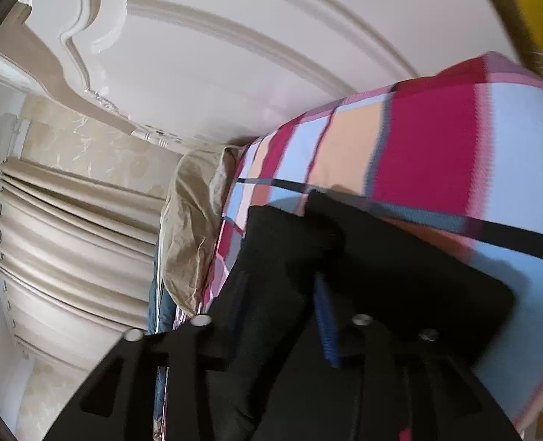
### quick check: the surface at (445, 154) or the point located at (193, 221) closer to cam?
surface at (445, 154)

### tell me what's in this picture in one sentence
a dark gripper is over some black fabric on a bed with a colorful plaid cover, with a white panel with curved molding behind it.

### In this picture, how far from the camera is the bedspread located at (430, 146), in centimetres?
7.9

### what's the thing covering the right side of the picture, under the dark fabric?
a colorful plaid bedspread

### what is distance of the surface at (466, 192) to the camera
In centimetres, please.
6.0

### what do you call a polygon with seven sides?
a heptagon

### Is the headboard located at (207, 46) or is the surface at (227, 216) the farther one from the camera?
surface at (227, 216)

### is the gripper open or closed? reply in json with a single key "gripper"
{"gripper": "open"}

